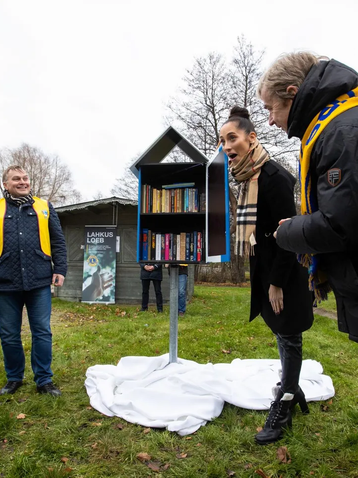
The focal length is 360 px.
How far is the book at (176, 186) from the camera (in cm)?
417.2
